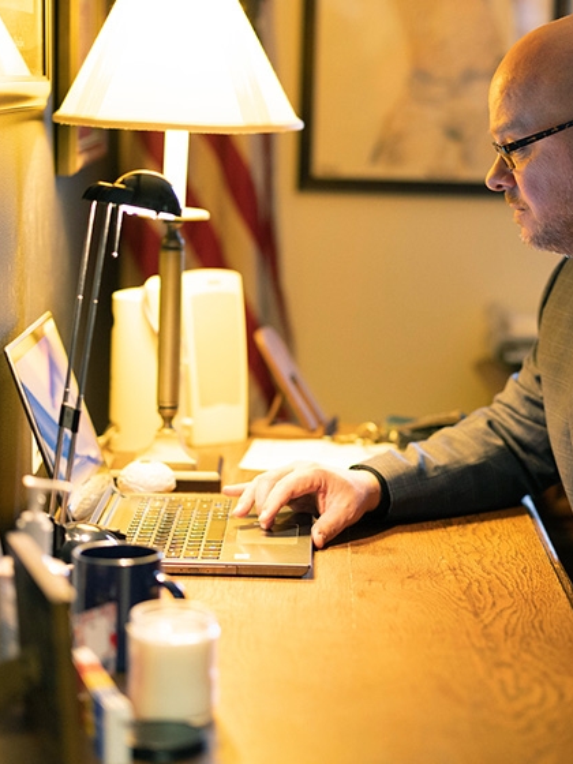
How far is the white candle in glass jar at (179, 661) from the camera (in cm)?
86.0
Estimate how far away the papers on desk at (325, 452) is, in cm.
199.4
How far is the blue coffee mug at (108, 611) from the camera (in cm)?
98.4
